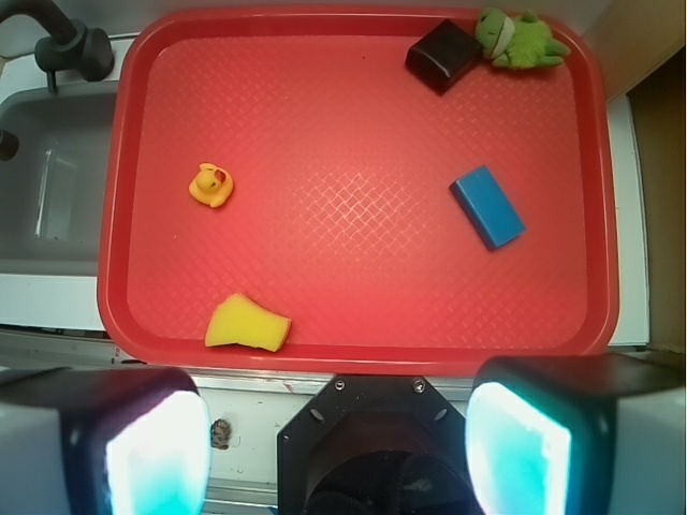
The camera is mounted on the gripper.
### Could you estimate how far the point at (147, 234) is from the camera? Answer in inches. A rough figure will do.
Somewhere near 12 in.

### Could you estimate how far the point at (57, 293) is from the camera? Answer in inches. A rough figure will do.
Somewhere near 12 in.

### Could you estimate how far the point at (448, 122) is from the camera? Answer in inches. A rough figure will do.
Somewhere near 12 in.

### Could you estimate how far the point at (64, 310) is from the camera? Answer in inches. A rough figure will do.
Somewhere near 12 in.

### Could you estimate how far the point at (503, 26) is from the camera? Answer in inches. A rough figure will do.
Somewhere near 10 in.

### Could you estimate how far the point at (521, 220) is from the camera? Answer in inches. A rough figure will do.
Somewhere near 11 in.

